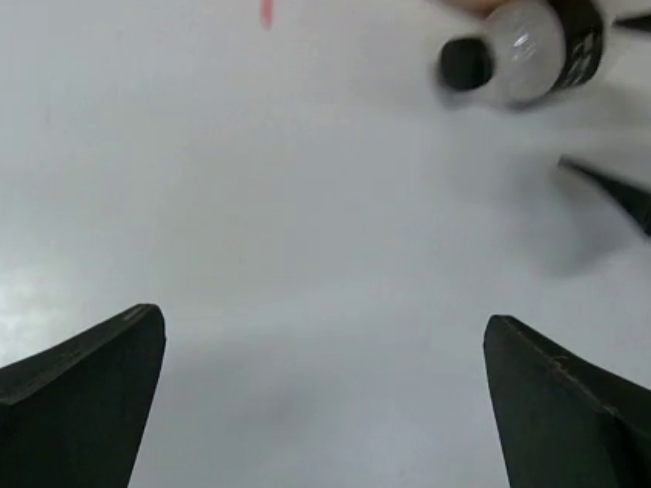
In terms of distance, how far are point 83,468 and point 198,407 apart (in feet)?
0.623

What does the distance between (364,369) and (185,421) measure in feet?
0.329

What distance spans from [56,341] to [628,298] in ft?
1.232

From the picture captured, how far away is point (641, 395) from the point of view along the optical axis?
9.0cm

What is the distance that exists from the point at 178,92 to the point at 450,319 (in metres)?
0.202

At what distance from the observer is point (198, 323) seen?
11.85 inches

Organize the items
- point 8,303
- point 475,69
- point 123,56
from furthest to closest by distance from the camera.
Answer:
1. point 475,69
2. point 123,56
3. point 8,303

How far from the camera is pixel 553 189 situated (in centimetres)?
41.7

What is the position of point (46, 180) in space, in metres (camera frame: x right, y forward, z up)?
(-0.130, 0.285, 0.030)

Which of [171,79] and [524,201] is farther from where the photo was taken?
[524,201]

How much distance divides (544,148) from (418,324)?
0.545ft

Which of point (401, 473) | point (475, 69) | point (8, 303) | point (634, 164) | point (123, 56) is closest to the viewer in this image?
point (8, 303)

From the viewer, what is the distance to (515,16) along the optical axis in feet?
1.184

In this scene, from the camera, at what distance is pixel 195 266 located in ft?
1.002

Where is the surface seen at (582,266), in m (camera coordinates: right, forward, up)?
(0.180, 0.416, -0.016)

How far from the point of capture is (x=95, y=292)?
284 mm

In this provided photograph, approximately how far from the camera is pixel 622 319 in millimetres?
423

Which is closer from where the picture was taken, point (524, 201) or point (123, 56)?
point (123, 56)

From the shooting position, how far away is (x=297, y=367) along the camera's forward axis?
31.7 cm

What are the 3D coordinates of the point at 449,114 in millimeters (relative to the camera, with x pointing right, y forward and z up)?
(80, 390, 84)

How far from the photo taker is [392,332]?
34.4cm

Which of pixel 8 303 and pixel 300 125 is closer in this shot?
pixel 8 303

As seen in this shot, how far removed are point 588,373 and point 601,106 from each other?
409 millimetres
